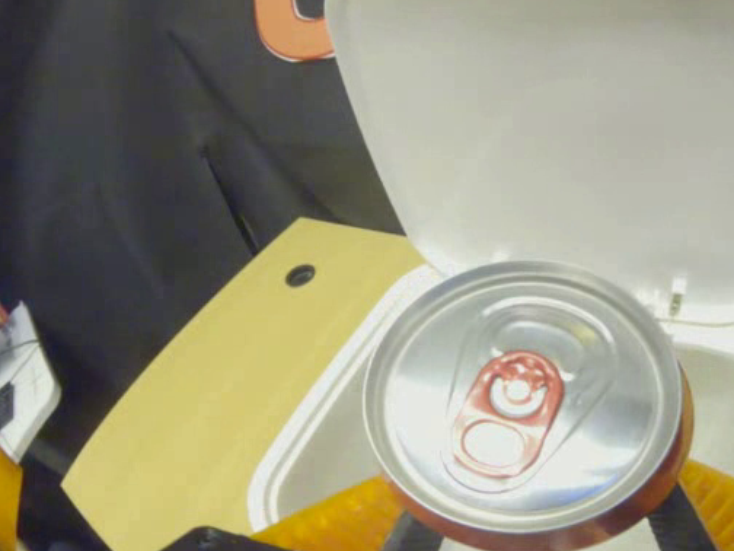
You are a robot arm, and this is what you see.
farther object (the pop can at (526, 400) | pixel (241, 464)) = pixel (241, 464)
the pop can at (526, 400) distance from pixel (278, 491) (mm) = 142
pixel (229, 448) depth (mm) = 549
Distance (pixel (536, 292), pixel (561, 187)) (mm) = 96
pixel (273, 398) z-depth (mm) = 597
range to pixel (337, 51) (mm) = 176
